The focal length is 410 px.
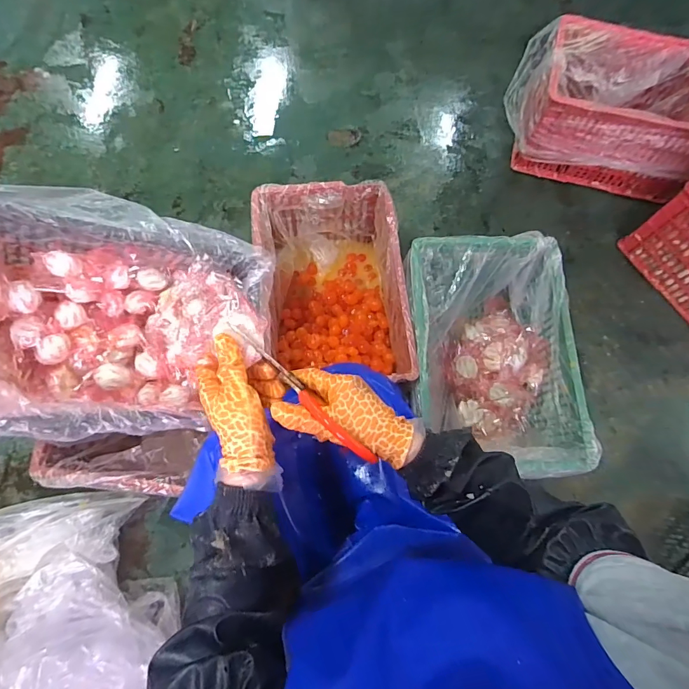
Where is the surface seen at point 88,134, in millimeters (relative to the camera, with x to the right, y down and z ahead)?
(-752, -618, 1194)

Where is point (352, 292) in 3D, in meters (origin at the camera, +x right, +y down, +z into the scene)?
(0.020, -0.130, 1.005)

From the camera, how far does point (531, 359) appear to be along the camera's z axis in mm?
882

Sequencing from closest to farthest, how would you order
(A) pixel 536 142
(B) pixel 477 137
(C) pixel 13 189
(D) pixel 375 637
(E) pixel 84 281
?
(D) pixel 375 637 → (C) pixel 13 189 → (E) pixel 84 281 → (A) pixel 536 142 → (B) pixel 477 137

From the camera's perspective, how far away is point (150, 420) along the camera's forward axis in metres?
0.61

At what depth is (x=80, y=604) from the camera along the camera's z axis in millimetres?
687

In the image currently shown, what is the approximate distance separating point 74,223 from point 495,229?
0.96m

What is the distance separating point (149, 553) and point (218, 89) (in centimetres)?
128.2

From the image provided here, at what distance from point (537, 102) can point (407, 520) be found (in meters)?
1.01

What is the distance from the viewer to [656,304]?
1.00 m

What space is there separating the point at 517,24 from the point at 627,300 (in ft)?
3.22

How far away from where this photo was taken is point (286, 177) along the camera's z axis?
115.5cm

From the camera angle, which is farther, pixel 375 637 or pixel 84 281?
pixel 84 281

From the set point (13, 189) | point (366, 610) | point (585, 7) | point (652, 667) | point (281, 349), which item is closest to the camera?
point (652, 667)

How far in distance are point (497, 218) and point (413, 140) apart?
0.34 metres

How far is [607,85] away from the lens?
38.94 inches

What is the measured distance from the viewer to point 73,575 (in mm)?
705

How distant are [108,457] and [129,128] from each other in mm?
997

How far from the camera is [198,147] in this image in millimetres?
1190

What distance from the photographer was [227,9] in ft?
4.30

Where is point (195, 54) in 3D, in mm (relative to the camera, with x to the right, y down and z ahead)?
(-464, -902, 1263)

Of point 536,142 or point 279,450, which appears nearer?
point 279,450

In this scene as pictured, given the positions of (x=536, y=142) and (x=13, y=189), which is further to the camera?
(x=536, y=142)
